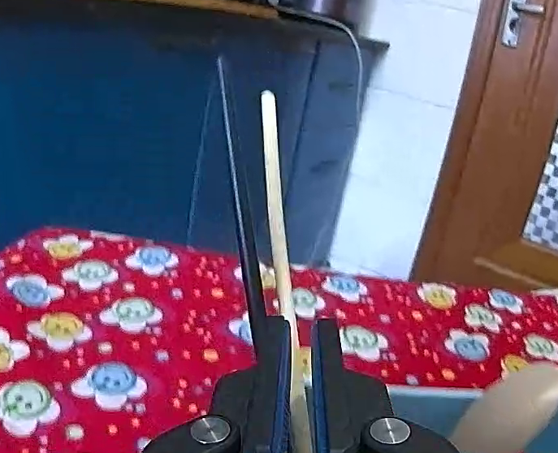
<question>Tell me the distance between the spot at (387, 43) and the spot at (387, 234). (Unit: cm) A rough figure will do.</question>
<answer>61 centimeters</answer>
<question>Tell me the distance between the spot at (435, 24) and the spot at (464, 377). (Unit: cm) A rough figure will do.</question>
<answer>129 centimeters</answer>
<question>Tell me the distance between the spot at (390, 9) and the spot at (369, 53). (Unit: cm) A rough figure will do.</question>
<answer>16 centimeters</answer>
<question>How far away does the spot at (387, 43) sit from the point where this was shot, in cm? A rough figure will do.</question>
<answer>143 centimeters</answer>
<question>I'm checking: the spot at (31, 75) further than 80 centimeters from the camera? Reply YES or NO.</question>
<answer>NO</answer>
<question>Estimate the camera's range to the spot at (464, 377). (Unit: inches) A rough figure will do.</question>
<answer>13 inches</answer>
